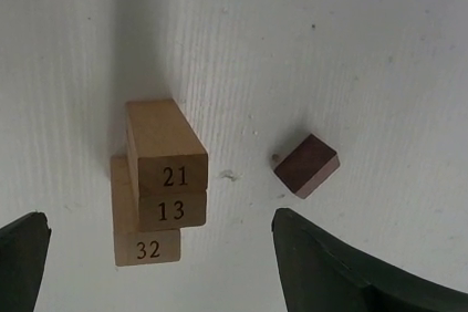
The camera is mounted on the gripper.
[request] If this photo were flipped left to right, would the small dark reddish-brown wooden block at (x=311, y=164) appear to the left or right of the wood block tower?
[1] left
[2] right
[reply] [1]
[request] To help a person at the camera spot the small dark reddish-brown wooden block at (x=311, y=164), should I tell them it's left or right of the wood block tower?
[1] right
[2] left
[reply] [1]
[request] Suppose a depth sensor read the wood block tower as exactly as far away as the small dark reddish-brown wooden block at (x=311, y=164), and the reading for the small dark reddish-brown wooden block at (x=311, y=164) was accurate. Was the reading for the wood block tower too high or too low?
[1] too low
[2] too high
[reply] [2]
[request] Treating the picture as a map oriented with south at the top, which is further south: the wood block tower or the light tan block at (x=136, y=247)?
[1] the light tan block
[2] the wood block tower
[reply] [2]
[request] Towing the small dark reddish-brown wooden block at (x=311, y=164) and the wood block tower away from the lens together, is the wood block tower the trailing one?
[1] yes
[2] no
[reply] [1]
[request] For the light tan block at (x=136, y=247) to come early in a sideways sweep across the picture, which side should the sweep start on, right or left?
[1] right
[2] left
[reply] [2]
